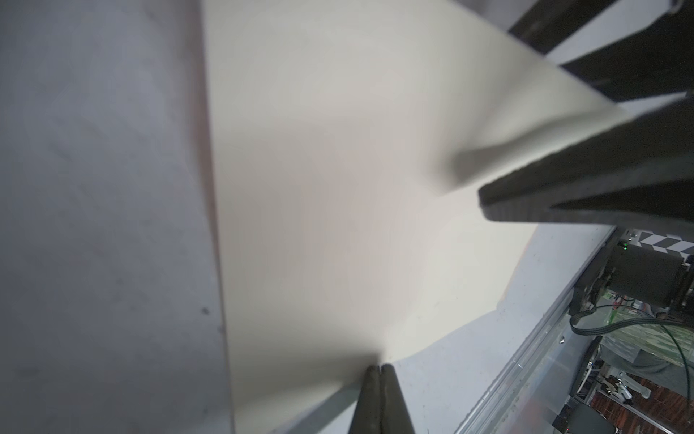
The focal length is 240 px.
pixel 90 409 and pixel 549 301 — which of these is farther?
pixel 549 301

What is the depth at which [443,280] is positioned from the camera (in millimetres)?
102

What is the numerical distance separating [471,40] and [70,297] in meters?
0.099

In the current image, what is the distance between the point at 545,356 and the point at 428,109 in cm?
38.1

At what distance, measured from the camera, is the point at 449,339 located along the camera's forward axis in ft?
0.443

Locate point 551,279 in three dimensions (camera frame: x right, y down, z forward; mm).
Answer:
(182, 50, 224)

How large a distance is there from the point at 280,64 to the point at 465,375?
204 millimetres

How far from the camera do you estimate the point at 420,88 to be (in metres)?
0.061

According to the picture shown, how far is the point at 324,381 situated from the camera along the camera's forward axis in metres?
0.088

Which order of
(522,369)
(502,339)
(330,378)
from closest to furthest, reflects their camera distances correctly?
(330,378), (502,339), (522,369)

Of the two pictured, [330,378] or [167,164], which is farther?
[330,378]

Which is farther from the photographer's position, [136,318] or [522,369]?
[522,369]

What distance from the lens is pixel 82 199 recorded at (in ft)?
0.123

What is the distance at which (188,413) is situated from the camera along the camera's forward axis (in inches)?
2.42

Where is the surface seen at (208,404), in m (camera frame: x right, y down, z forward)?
(-0.039, 0.046, 0.064)

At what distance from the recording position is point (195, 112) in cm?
4.2

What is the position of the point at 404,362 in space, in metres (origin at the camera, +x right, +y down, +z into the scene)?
(0.023, 0.061, 0.113)

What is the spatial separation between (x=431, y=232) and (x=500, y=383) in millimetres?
235

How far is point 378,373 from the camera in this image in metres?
0.083

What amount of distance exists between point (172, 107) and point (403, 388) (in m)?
0.138

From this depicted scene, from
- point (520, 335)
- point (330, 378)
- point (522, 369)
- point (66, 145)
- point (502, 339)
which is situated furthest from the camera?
point (522, 369)

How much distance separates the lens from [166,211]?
0.044m

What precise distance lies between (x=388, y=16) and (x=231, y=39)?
31 mm
